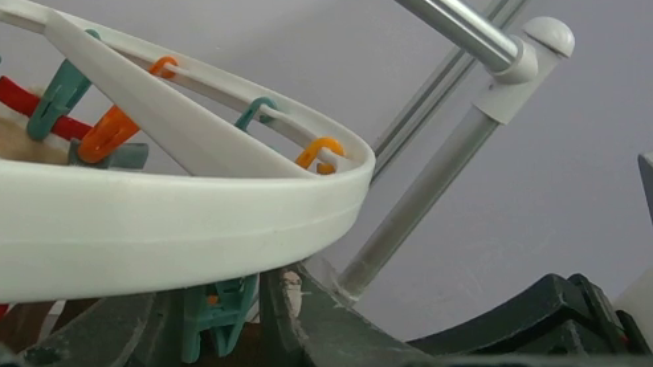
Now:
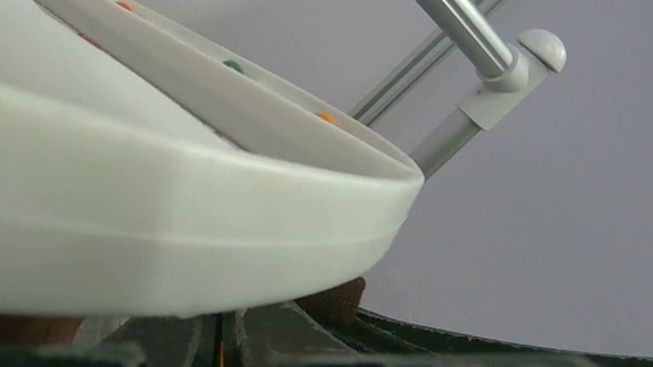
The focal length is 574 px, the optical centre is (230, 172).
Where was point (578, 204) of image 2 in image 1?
[634, 185]
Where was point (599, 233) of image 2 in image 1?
out of view
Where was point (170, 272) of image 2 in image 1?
moved
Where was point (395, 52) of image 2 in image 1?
[421, 55]
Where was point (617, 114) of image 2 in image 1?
out of view
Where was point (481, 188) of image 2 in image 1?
[529, 181]
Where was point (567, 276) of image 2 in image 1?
[634, 261]
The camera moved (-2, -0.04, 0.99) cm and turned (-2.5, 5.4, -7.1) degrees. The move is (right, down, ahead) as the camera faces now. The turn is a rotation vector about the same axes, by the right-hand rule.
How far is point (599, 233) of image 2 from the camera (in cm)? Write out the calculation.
In image 1: out of view, so can't triangulate
Depth by eye ~ 65.1 cm
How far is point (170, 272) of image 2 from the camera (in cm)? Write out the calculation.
In image 1: it moved, so can't triangulate
Depth by eye ~ 8.8 cm
